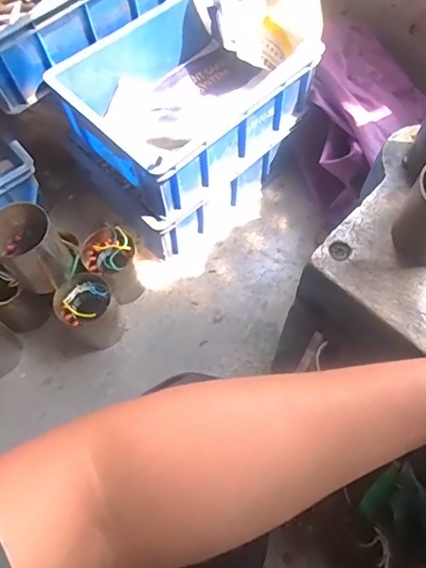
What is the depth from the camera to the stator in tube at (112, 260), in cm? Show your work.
Edge pixels: (88, 235), (143, 293)
Physical size parallel to the image plane ≈ 14.5 cm
Apparent size = √((143 − 88)² + (293 − 235)²) = 80 px
Focal length ≈ 490 px
Depth = focal length × physical size / apparent size = 490 × 14.5 / 80 = 88.8 cm
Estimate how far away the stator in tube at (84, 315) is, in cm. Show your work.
Edge pixels: (65, 281), (118, 342)
Physical size parallel to the image plane ≈ 13.8 cm
Apparent size = √((118 − 65)² + (342 − 281)²) = 81 px
Depth = focal length × physical size / apparent size = 490 × 13.8 / 81 = 83.5 cm
